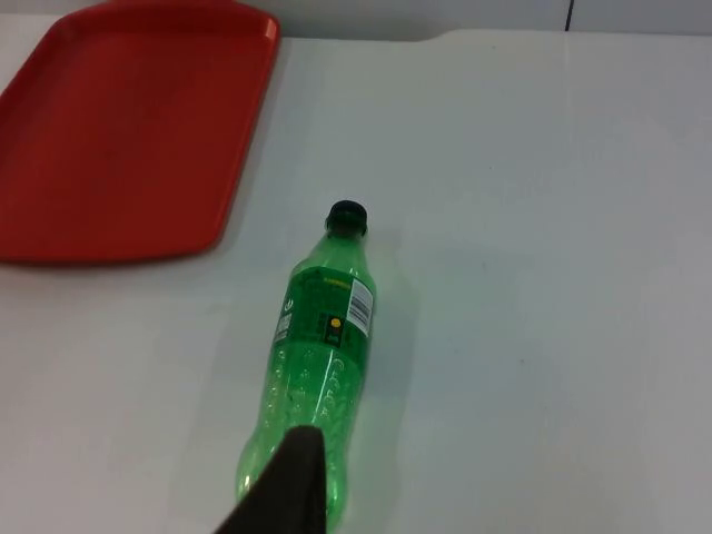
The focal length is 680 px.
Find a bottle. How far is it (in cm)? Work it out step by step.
Pixel: (323, 336)
Edge pixels: (272, 347), (364, 372)
Apparent size = √((364 - 272)² + (372 - 347)²) = 95 px
True size ≈ 5.8 cm
Distance from the camera = focal length · true size / apparent size = 680 · 5.8 / 95 = 41.5 cm
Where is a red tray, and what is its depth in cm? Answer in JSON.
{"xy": [129, 110], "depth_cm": 66.0}
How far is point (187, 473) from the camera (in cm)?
41.9
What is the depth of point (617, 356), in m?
0.456
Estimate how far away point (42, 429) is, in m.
0.444
